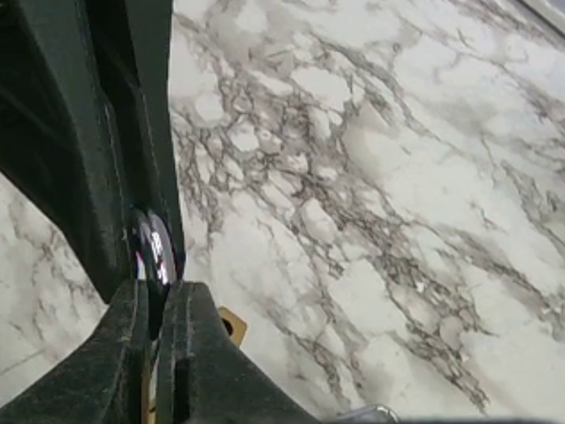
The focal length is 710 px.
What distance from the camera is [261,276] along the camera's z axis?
478mm

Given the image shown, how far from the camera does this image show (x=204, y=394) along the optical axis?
0.09m

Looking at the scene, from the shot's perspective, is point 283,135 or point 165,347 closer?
point 165,347

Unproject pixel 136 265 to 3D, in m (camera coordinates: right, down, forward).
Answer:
(-0.034, 0.012, 0.160)

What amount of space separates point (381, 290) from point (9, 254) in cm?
25.1

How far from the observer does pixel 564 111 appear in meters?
0.64

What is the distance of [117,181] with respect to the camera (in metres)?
0.16

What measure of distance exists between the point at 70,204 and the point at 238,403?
106 mm

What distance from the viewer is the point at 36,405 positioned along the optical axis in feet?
0.26

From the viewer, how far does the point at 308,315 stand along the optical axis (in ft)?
1.53

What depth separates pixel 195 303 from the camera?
0.12 meters

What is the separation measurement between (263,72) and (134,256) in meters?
0.46

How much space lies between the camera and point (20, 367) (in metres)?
0.41

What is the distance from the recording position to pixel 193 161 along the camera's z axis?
1.736 ft

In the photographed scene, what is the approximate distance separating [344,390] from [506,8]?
0.46m

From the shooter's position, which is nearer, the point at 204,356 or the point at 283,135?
the point at 204,356

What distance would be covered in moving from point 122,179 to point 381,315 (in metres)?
0.34

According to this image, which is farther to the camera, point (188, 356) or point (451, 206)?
point (451, 206)

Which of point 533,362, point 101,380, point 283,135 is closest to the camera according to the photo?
point 101,380

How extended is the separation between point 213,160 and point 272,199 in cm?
5.6

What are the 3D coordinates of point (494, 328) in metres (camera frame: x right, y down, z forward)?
(0.139, 0.077, 0.486)

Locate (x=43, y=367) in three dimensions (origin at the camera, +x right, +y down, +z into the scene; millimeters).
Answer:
(-144, 94, 410)

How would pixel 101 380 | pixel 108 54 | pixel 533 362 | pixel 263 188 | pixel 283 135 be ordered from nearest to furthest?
pixel 101 380
pixel 108 54
pixel 533 362
pixel 263 188
pixel 283 135
